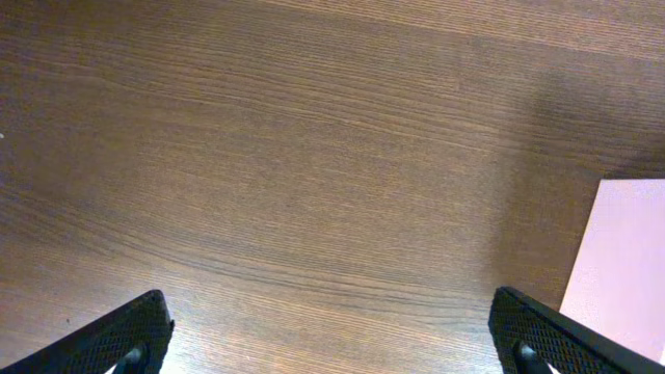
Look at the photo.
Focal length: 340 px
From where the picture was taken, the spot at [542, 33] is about 31.1 cm away.
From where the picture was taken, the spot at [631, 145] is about 30.5 cm away.
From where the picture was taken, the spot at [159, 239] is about 33.7 cm away.
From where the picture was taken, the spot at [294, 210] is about 32.7 cm away.
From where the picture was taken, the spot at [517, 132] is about 31.2 cm away.
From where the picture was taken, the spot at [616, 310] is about 30.6 cm away.
